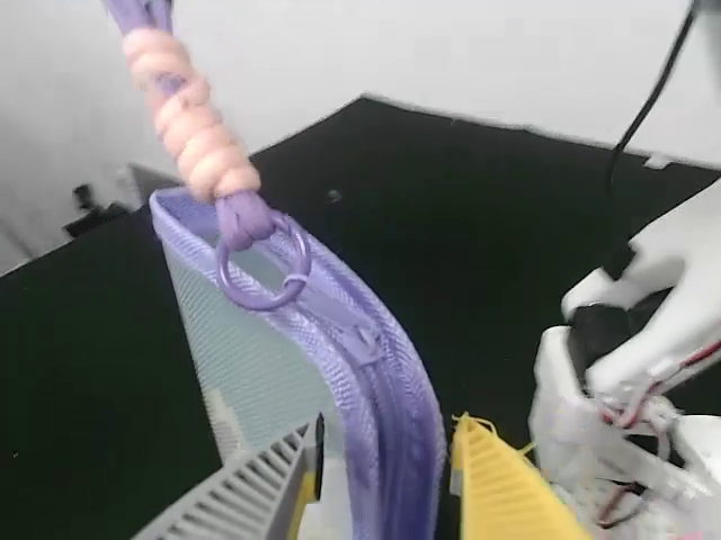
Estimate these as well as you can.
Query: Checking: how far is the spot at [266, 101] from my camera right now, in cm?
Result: 117.3 centimeters
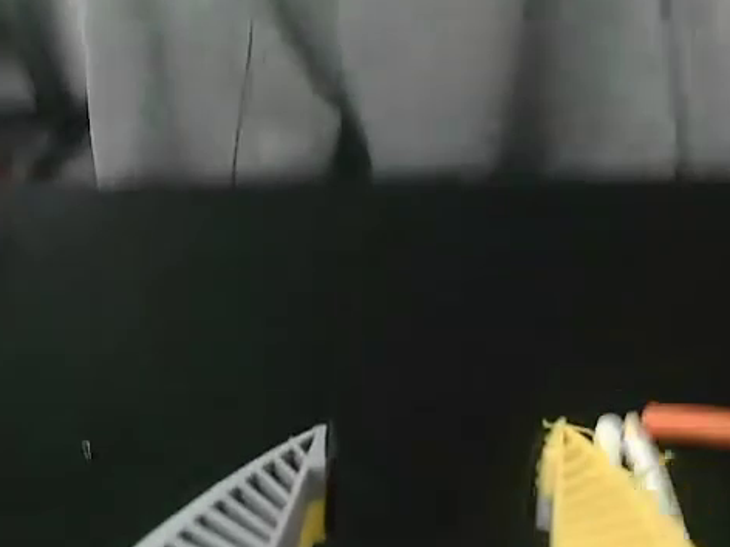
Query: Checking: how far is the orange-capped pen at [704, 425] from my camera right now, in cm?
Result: 32.7 centimeters
